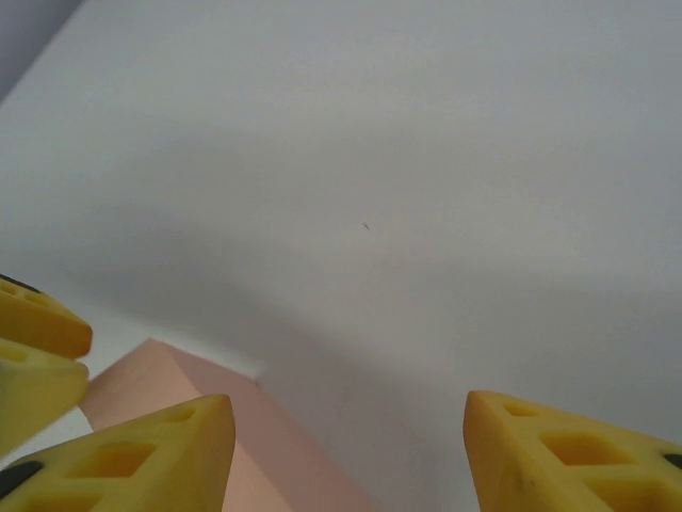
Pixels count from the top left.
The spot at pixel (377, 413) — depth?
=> 245 mm
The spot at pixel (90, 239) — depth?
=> 385 mm
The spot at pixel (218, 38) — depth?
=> 492 mm
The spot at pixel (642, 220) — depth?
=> 255 mm
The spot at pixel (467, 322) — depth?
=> 255 mm
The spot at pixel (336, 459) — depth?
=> 239 mm
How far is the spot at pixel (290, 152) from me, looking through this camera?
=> 367 mm
